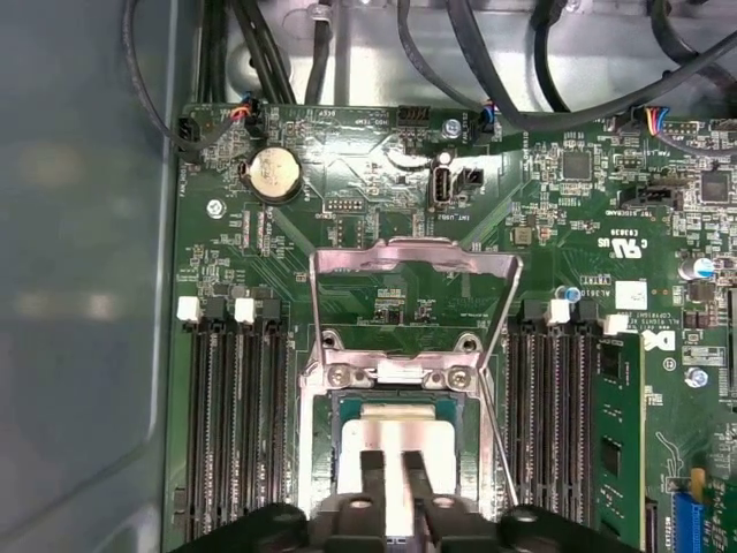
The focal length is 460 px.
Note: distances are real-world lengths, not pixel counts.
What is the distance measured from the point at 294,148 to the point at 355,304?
0.068 metres

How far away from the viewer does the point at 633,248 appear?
185mm

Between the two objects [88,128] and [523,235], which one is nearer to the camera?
[88,128]

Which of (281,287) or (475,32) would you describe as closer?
(475,32)

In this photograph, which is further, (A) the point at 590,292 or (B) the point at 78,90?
(A) the point at 590,292

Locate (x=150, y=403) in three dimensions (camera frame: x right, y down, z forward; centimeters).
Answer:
(-8.1, 4.6, 17.0)

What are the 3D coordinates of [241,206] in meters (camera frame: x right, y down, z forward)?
(-0.050, -0.030, 0.184)

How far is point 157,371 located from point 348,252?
96mm

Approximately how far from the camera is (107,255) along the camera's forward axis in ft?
0.461

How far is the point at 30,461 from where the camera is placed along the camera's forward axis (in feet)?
0.357

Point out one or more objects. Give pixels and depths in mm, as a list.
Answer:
- cpu (389, 431): 171 mm

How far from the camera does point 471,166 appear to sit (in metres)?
0.186

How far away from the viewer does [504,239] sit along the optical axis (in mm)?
185

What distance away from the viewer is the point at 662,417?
182mm

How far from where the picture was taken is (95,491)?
0.136 meters

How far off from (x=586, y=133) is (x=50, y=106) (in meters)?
0.187

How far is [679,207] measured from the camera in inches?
7.27

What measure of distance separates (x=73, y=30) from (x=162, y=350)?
108 millimetres
